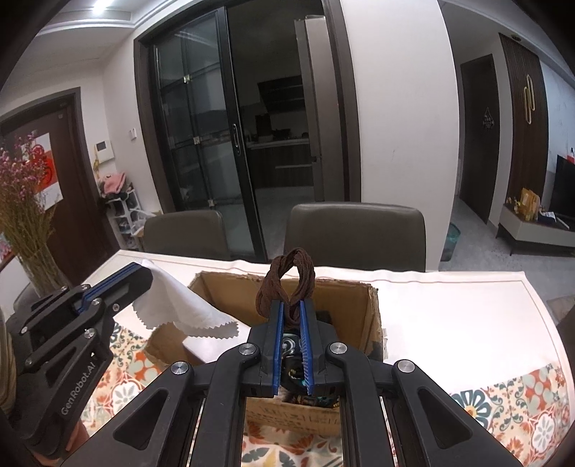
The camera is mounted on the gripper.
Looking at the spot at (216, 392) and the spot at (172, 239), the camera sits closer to the spot at (216, 392).
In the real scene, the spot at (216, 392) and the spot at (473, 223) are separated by 298 cm, point to point.
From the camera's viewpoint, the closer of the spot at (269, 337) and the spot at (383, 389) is the spot at (383, 389).
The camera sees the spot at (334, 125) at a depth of 121 cm.
